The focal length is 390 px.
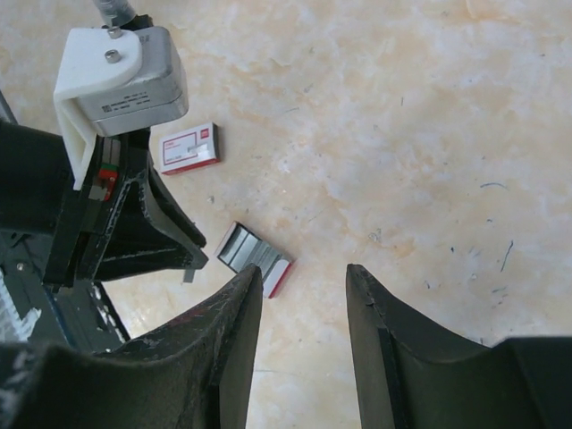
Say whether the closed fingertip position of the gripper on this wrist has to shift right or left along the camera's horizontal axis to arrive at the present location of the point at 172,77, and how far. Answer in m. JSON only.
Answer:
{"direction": "left", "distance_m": 0.054}

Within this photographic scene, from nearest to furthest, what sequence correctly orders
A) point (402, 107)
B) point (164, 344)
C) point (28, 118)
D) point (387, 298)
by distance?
point (164, 344) → point (387, 298) → point (402, 107) → point (28, 118)

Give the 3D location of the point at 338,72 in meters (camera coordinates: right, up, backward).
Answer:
(0.049, 0.131, -0.357)

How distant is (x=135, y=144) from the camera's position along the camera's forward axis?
22.3cm

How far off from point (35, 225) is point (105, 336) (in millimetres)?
267

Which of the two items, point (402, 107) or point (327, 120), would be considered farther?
point (327, 120)

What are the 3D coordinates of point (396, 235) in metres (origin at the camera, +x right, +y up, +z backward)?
(0.092, -0.017, -0.314)

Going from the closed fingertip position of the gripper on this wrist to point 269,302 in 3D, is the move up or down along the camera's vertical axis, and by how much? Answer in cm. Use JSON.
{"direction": "down", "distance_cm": 5.9}

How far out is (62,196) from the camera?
0.203 m

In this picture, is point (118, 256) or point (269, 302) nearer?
point (118, 256)

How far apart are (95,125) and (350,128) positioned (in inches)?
8.94

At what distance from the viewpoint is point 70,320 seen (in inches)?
17.98

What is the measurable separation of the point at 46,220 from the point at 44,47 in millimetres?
465

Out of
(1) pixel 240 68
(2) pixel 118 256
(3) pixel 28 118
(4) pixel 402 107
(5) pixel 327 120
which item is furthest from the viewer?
(3) pixel 28 118

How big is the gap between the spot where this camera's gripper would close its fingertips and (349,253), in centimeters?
18.7

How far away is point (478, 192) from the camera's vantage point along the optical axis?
11.46 inches

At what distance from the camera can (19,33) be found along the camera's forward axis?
58.1 cm

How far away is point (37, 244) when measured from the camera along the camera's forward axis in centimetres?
49.7

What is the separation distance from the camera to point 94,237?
0.719ft

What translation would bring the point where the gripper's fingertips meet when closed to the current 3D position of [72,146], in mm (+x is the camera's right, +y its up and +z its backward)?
(-96, 50, -19)

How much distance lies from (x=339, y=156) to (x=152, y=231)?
0.573 ft

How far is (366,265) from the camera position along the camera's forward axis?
321 mm

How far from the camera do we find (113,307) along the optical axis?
0.435 m

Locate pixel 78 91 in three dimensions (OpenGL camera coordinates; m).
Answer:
(-0.080, 0.047, -0.154)

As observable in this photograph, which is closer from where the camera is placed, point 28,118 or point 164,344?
point 164,344

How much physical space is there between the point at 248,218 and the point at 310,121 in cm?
10.9

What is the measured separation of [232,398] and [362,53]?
1.084 ft
